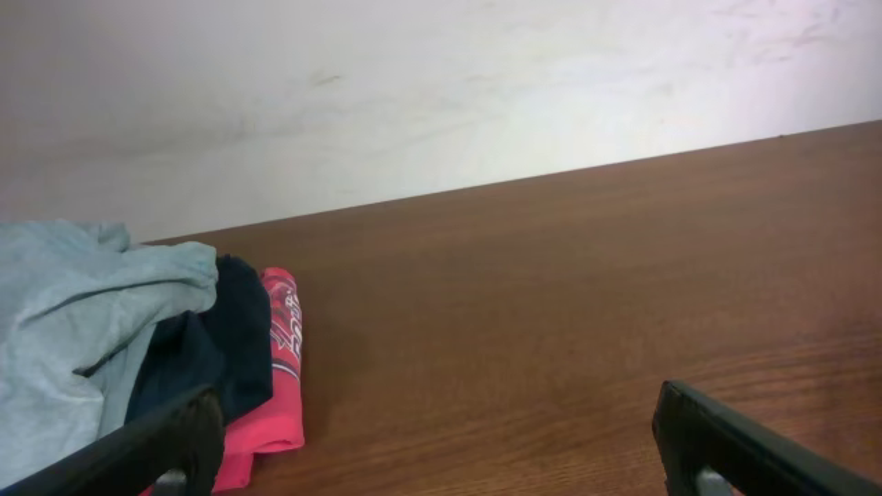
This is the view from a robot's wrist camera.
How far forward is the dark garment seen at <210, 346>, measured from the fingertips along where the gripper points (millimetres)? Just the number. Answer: 142
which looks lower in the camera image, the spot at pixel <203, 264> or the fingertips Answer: the fingertips
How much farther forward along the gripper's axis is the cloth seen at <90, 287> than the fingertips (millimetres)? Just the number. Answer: 159
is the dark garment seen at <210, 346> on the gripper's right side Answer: no
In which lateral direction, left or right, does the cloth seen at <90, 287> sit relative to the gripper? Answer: left
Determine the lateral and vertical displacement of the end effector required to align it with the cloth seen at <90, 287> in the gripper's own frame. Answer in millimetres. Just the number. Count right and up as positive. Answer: -213, -67
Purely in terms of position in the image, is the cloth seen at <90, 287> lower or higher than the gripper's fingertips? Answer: higher
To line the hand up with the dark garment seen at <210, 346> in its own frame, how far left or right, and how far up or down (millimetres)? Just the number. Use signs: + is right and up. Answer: -139, -98
